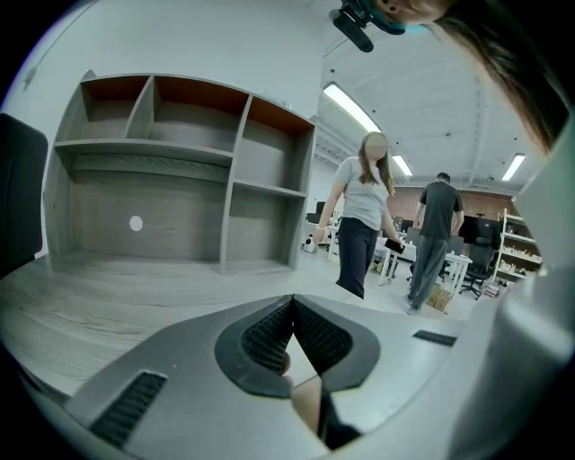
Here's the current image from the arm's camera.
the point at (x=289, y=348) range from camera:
172 mm
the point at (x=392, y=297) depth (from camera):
1481 mm
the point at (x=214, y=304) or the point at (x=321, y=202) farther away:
the point at (x=321, y=202)
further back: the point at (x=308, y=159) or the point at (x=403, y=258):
the point at (x=403, y=258)
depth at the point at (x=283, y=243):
578 mm
